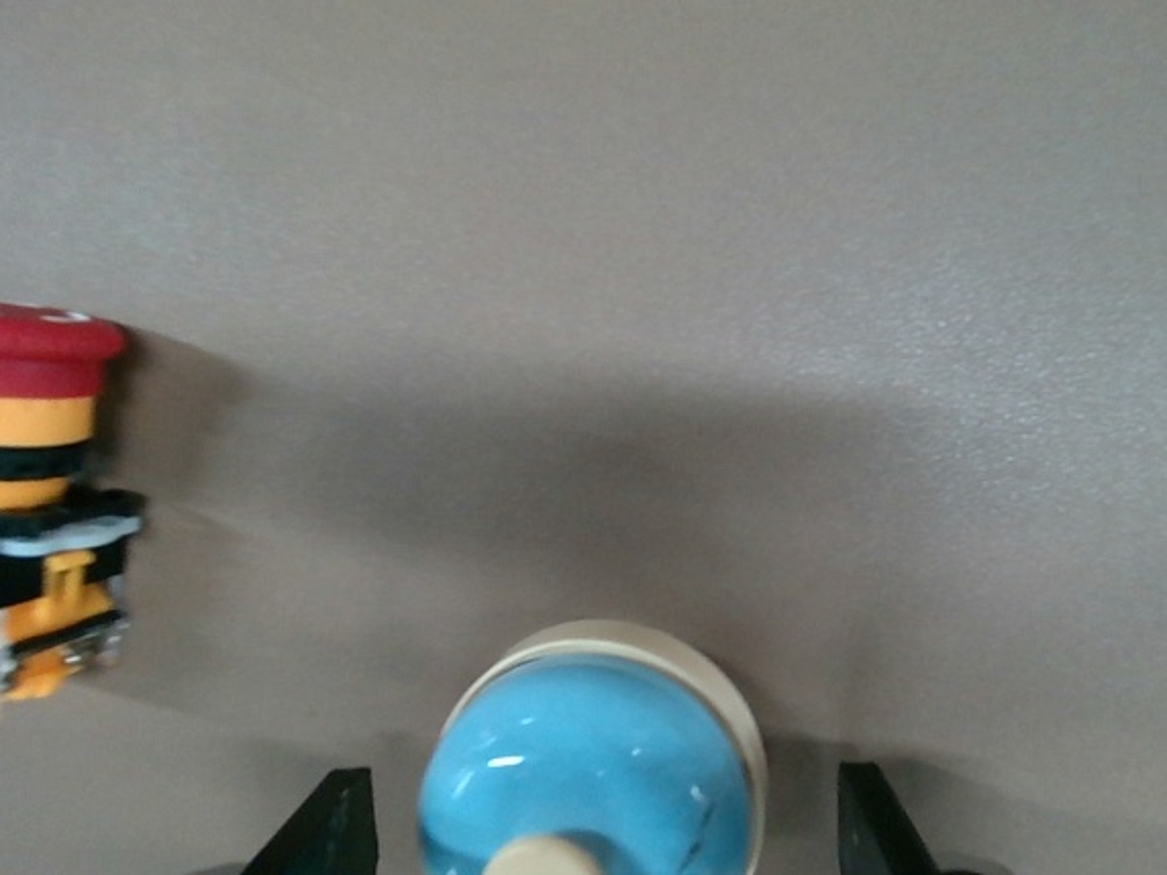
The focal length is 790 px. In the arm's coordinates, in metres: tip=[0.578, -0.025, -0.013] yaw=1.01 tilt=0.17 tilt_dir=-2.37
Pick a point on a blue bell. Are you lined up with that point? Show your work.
Blue bell: pixel (590, 818)
Spot straight below the gripper: (605, 780)
Error right in the image: about 0.007 m
Error up in the image: about 0.013 m (as if seen from straight overhead; perspective puts the point's pixel below the landing spot)
Image right, in the arm's axes = (cos(yaw), sin(yaw)) = (cos(1.01), sin(1.01)) = (0.532, 0.847)
Image up, in the arm's axes = (-sin(yaw), cos(yaw)) = (-0.847, 0.532)
Move = error right * image right + error up * image up = 0.007 * (0.532, 0.847) + 0.013 * (-0.847, 0.532) = (-0.007, 0.013) m
Target = tip + move = (0.578, -0.025) + (-0.007, 0.013) = (0.571, -0.012) m
Length of the move = sqrt((-0.007)^2 + 0.013^2) = 0.015 m
Lined up (within 0.02 m)? 0.015 < 0.02, so yes
